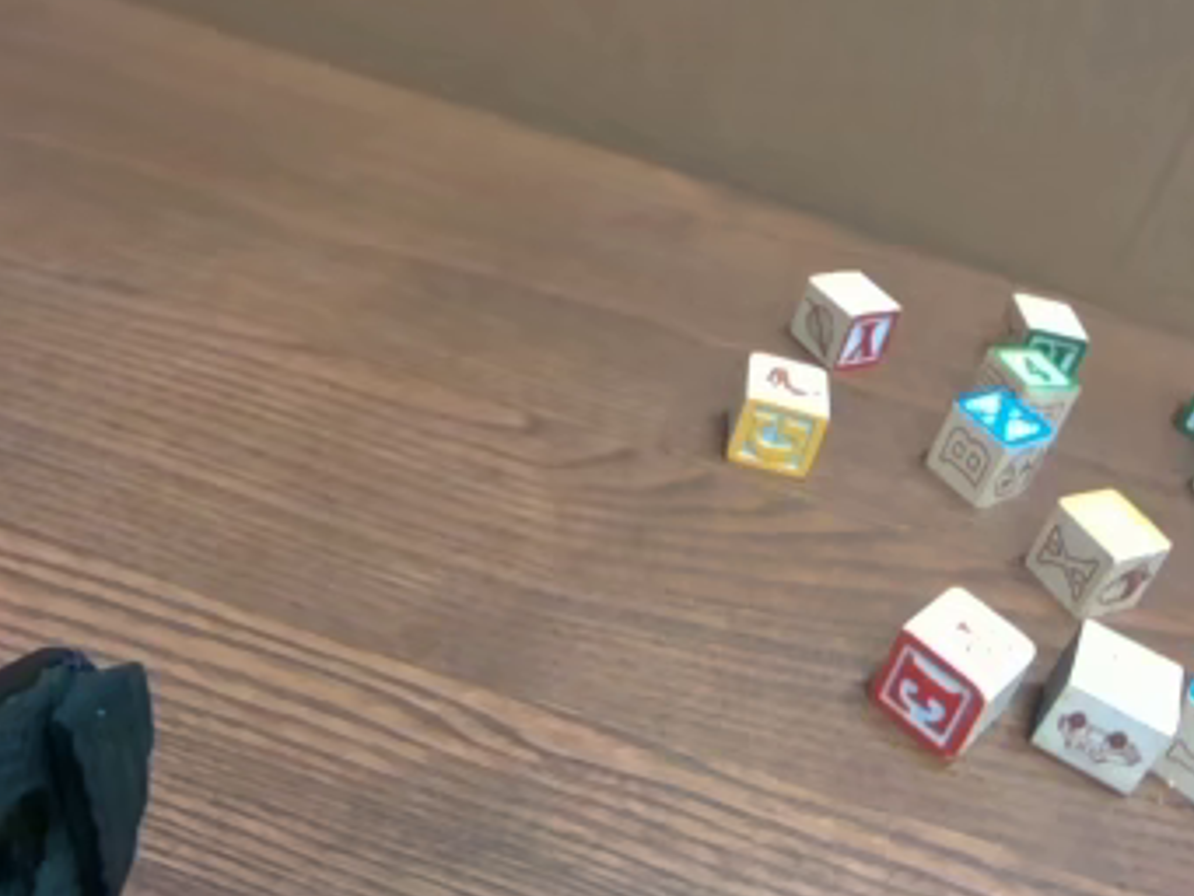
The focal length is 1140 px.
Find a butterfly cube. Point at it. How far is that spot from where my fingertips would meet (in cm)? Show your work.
Where the fingertips would meet: at (657, 720), depth ≈ 9.5 cm
Butterfly cube: at (957, 663), depth ≈ 30.8 cm
Forward = object depth - fingertip depth = 30.8 - 9.5 = 21.3 cm
Right of the fingertips ≈ 7.9 cm
Down from the fingertips ≈ 6.0 cm
Distance = sqrt(forward^2 + right^2 + down^2) = sqrt(21.3^2 + 7.9^2 + 6.0^2) = 23.5 cm
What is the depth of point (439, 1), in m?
0.630
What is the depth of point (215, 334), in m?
0.398
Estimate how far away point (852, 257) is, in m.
0.590
